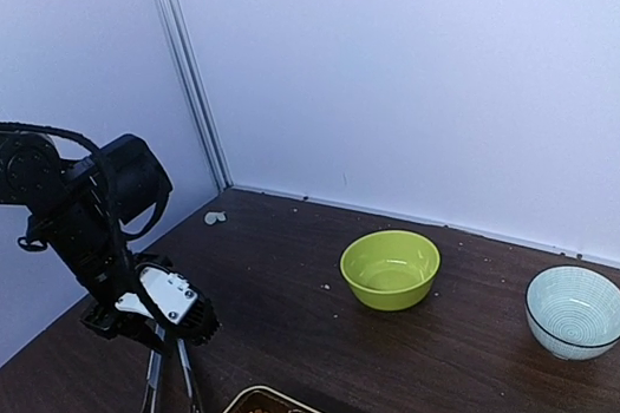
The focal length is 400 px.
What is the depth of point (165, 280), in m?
0.352
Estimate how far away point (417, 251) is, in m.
0.471
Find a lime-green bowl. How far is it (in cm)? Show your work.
Location: (390, 266)
Endpoints: (341, 270), (437, 270)
Size in the image = 437 - 341 = 96 px
Real size ≈ 10.9 cm
Distance = focal length × real size / size in the image = 400 × 10.9 / 96 = 45.4 cm
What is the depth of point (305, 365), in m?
0.414
